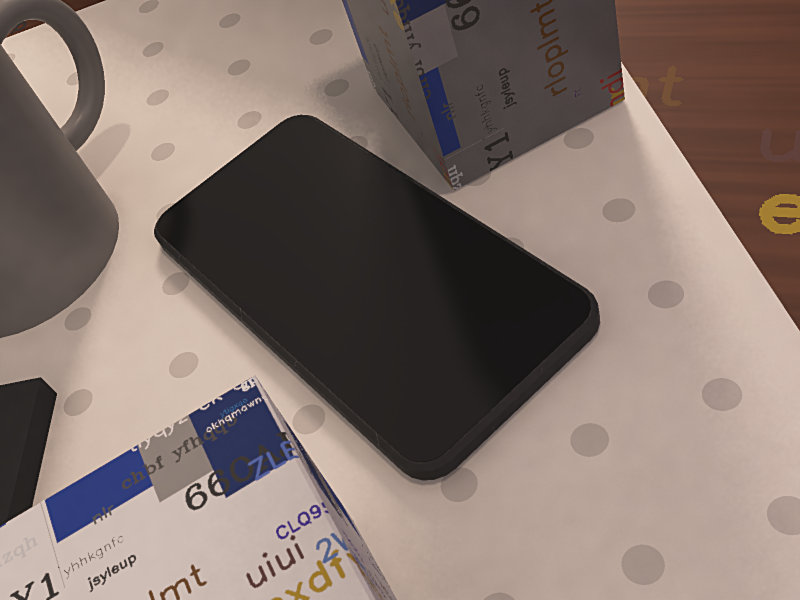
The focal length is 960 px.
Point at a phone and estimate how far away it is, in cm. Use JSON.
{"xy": [378, 292], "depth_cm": 29.5}
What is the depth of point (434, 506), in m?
0.255
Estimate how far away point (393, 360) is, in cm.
27.7
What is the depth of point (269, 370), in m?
0.298
